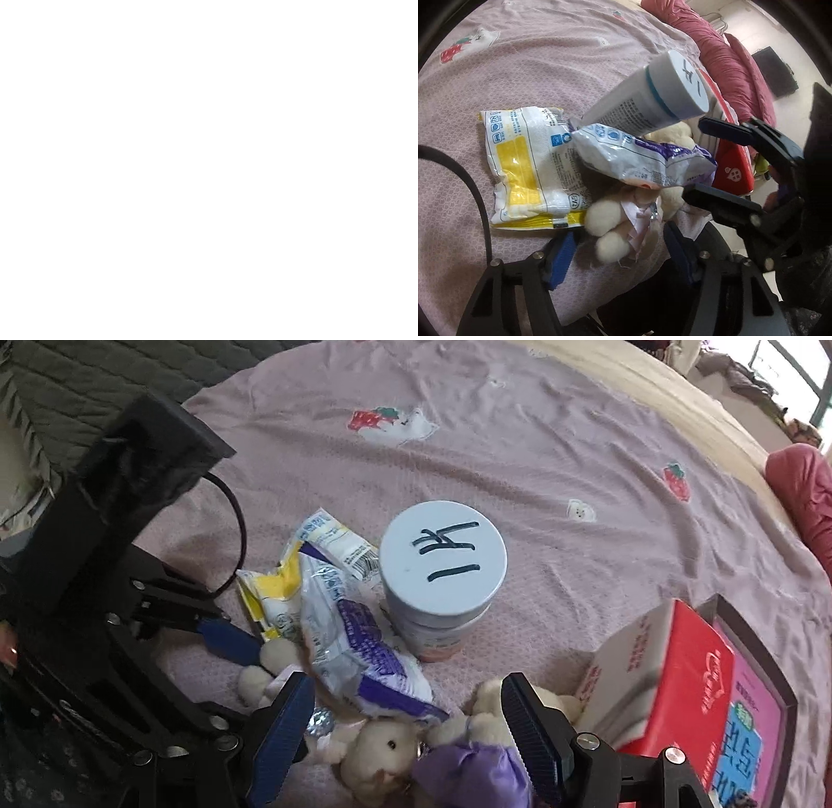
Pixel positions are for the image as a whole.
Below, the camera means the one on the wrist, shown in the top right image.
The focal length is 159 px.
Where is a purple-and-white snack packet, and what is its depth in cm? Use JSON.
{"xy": [645, 162], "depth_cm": 9.3}
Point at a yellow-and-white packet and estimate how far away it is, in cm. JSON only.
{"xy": [526, 168], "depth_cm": 8.9}
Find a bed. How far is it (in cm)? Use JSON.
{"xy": [534, 64], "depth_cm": 11.2}
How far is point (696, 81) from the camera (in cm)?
8.5
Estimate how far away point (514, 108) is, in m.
0.099
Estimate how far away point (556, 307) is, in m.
0.086
